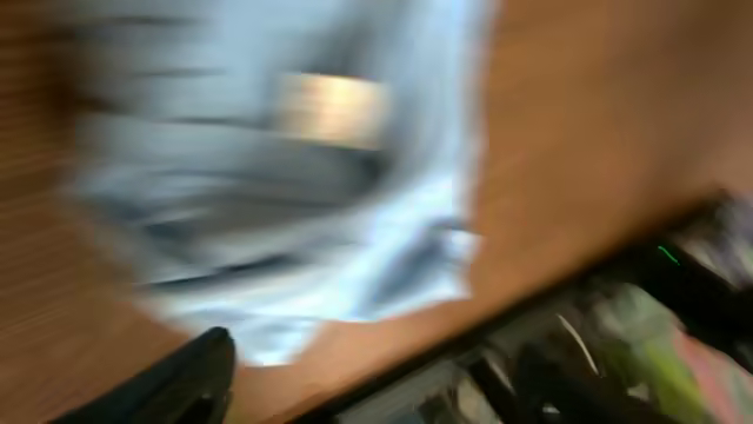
### how far is the small white tag near (333, 105) away from the gripper tips
A rough figure will do. Answer in a sentence.
The small white tag near (333, 105) is 13 cm away.

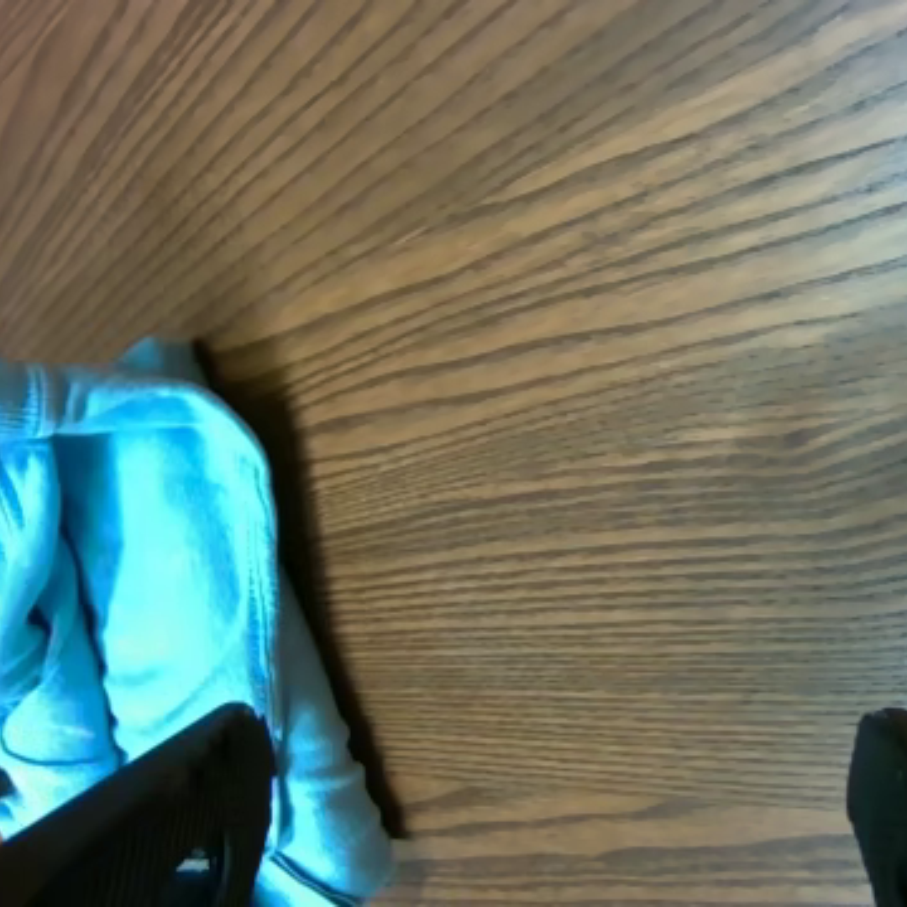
### how far is the blue cloth near (94, 469) away from the gripper tips
A rough figure will do. Answer in a sentence.
The blue cloth near (94, 469) is 23 cm away.

